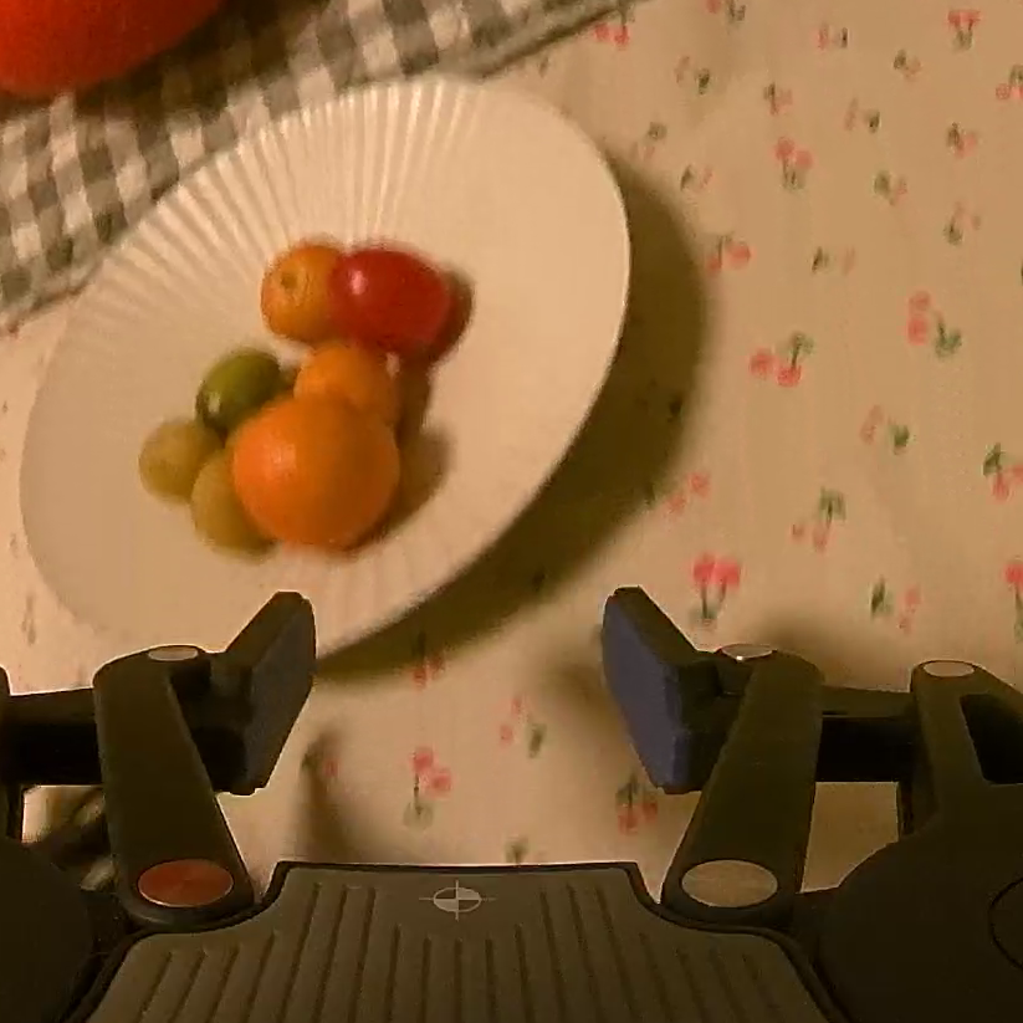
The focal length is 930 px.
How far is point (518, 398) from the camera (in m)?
0.241
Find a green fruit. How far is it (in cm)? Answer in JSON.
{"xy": [247, 379], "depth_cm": 28.3}
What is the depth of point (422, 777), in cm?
21.6
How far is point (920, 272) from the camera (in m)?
0.233
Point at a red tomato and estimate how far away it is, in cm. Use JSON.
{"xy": [385, 301], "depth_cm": 26.5}
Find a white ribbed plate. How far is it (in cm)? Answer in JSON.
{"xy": [475, 178], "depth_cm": 29.0}
